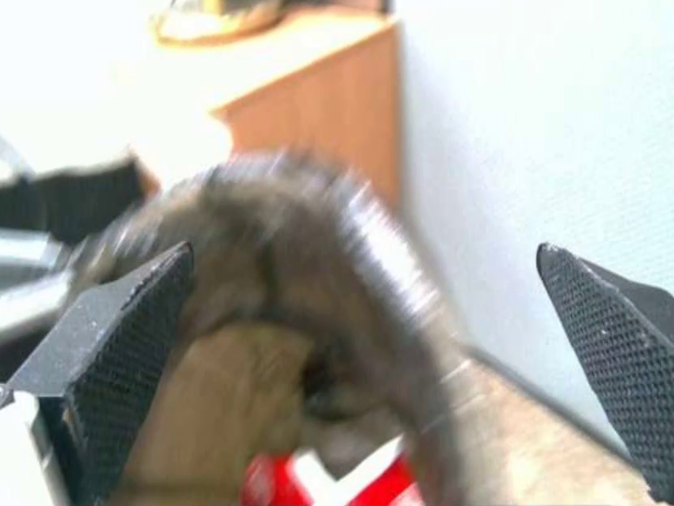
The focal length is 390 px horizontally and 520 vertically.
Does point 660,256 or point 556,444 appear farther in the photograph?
point 556,444

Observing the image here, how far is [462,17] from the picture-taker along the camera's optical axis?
0.503 m

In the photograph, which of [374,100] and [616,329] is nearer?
[616,329]

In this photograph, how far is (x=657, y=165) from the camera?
425 mm

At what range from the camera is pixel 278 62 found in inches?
19.58

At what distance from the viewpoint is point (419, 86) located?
592 mm

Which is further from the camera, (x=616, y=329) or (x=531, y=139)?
(x=531, y=139)

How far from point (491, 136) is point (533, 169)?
65 millimetres

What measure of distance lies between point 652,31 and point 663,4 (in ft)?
0.060

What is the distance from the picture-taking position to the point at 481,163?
57.5cm

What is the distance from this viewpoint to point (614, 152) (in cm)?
44.8

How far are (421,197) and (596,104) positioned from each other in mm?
292

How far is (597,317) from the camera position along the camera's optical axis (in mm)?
97

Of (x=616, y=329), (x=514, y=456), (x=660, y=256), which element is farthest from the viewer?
(x=514, y=456)

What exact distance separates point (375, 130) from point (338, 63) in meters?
0.108

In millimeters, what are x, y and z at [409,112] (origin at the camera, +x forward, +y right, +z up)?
(625, 114, 167)

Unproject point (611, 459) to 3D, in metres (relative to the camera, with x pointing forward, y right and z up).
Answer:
(0.607, 0.420, -0.237)

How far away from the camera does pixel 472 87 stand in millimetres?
535

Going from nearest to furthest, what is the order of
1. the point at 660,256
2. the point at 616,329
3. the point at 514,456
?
1. the point at 616,329
2. the point at 660,256
3. the point at 514,456

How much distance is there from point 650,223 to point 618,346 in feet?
1.543

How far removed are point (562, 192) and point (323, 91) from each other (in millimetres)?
325

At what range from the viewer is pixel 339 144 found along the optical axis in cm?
54.9

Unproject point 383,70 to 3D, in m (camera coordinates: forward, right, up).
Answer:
(0.578, 0.069, 0.202)
